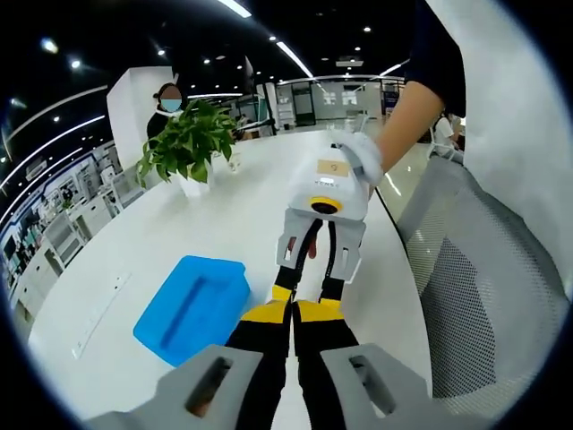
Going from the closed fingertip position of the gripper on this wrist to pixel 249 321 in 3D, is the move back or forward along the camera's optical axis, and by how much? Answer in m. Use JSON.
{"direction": "back", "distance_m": 0.035}

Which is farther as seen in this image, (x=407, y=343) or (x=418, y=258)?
(x=418, y=258)

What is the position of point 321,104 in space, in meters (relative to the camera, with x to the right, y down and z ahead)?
(0.965, -3.416, 5.040)

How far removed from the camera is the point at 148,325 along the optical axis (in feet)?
0.565

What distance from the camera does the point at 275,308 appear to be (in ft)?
0.332

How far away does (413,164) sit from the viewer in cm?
289.1

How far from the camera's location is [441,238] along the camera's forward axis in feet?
0.751

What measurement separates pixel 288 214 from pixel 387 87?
248.57 inches

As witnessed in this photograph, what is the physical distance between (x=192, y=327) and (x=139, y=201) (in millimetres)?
917

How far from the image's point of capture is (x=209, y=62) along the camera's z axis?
9.315 ft

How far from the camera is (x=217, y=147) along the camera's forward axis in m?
0.540

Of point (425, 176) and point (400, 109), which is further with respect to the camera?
point (425, 176)

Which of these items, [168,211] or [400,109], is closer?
[400,109]

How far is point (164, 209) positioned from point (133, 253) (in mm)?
255

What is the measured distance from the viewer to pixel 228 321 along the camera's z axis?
20.3 centimetres

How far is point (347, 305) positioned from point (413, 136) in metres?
0.254

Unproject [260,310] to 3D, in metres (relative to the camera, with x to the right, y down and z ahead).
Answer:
(-0.017, 0.052, 0.095)

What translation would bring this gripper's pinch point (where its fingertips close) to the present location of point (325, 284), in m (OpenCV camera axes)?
(0.031, 0.009, 0.061)

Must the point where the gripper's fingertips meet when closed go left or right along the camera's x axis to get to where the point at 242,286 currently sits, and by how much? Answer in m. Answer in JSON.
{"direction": "left", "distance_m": 0.070}

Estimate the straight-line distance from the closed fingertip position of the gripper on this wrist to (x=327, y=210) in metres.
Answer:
0.079

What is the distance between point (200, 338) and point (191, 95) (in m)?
5.506

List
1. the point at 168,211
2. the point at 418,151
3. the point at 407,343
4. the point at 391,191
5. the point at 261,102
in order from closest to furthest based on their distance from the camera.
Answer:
the point at 407,343
the point at 168,211
the point at 261,102
the point at 391,191
the point at 418,151

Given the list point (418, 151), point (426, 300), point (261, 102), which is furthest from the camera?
point (418, 151)

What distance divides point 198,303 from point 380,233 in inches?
13.40

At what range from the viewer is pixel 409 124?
0.683 ft

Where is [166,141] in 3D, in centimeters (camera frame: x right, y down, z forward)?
(-39.9, -24.0, 47.8)

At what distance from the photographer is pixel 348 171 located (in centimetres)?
14.0
